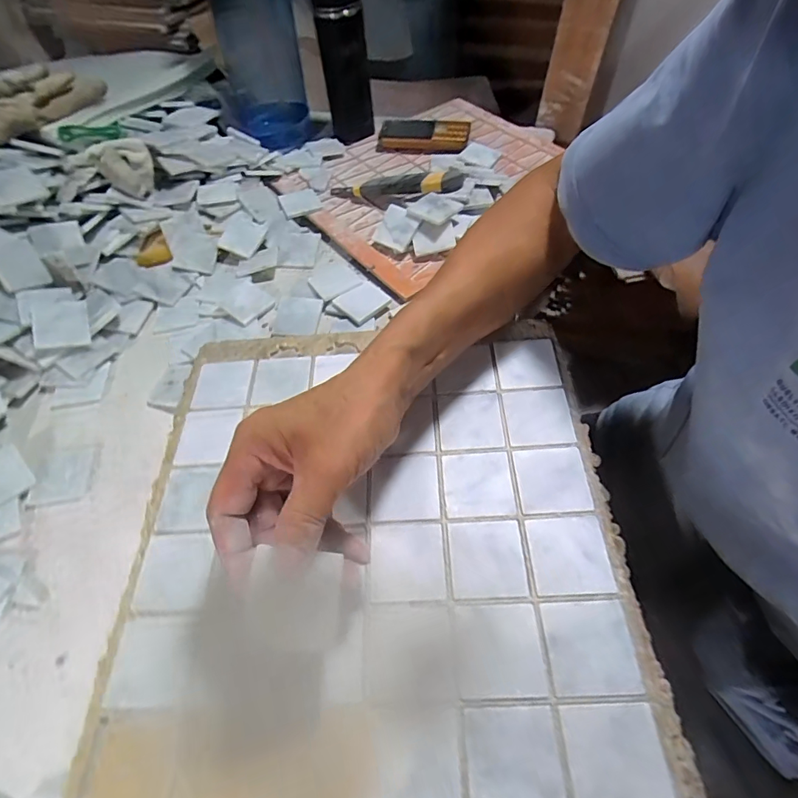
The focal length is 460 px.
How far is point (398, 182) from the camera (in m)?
0.561
